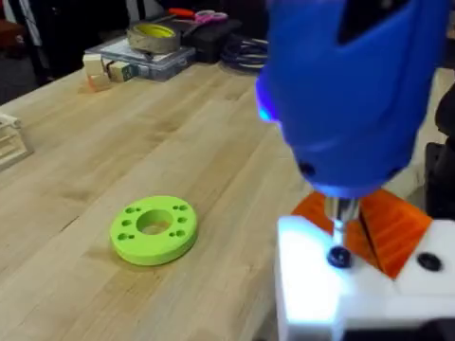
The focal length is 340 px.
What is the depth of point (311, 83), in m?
0.08
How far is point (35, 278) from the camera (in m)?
0.33
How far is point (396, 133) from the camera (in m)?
0.09
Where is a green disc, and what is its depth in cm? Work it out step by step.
Pixel: (152, 232)
Edge pixels: (110, 231), (196, 231)
Size in the image = 196 - 110 = 86 px
Physical size ≈ 8.7 cm
Distance from the camera = focal length * physical size / size in the image = 340 * 8.7 / 86 = 34.4 cm
